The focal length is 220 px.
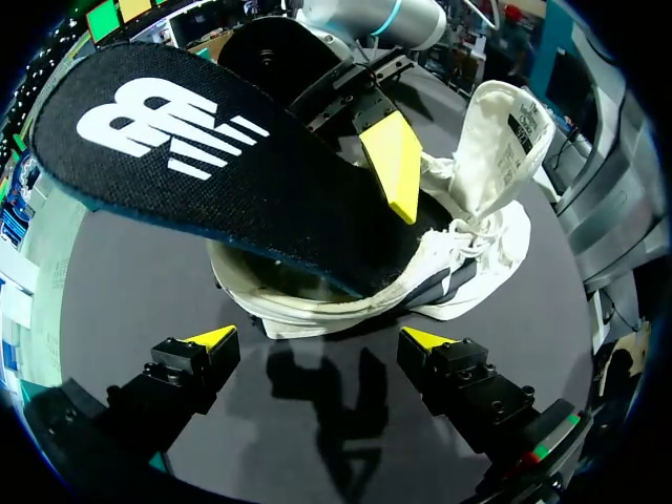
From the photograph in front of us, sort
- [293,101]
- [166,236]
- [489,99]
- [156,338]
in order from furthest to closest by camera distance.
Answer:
[166,236] → [156,338] → [293,101] → [489,99]

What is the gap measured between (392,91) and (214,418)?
0.597 meters

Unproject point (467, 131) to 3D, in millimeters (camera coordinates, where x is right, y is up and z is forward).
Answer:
(92, 79, 110)

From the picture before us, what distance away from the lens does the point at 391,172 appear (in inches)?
3.17

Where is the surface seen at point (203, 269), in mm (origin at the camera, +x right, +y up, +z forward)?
(-134, -19, 211)

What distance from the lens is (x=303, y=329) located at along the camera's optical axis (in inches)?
6.42

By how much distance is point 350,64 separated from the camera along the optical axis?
102mm

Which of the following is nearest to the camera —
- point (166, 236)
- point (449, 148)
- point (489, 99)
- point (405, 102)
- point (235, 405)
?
point (489, 99)

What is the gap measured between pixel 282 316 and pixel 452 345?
8.7 centimetres

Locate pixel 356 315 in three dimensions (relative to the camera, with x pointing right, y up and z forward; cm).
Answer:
(1.4, -3.3, 11.2)

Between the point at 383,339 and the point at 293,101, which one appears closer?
the point at 293,101

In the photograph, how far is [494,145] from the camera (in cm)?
9.7

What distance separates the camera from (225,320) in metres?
0.187

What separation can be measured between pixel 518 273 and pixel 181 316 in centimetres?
37.9

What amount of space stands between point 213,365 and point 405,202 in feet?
0.332

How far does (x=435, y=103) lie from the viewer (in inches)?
13.90

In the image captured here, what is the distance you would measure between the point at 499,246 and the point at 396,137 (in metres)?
0.121

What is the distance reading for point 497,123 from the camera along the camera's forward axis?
88 mm

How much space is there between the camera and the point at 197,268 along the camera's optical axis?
212 millimetres

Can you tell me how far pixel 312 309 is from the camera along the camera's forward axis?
0.111 m

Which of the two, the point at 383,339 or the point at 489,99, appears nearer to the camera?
the point at 489,99

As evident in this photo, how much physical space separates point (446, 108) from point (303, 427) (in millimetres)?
558

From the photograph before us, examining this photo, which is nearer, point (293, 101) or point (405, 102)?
point (293, 101)
